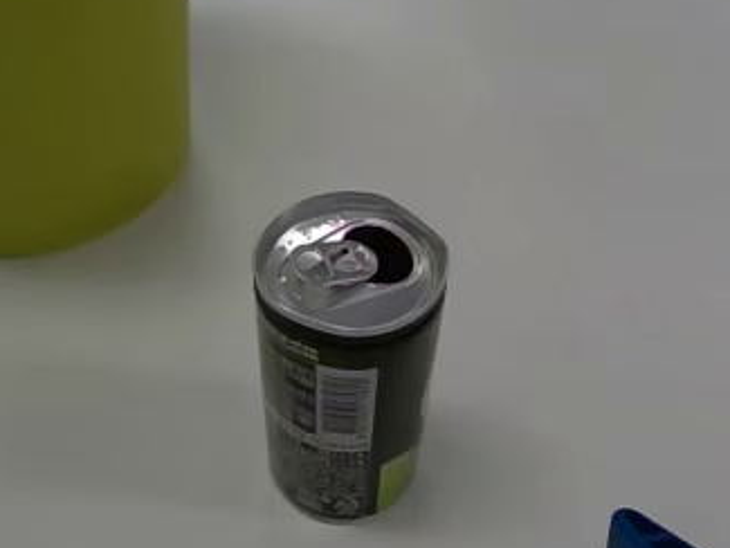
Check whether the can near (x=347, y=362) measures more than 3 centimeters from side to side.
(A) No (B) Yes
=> (B) Yes
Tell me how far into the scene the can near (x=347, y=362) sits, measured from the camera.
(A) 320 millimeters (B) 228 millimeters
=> (B) 228 millimeters
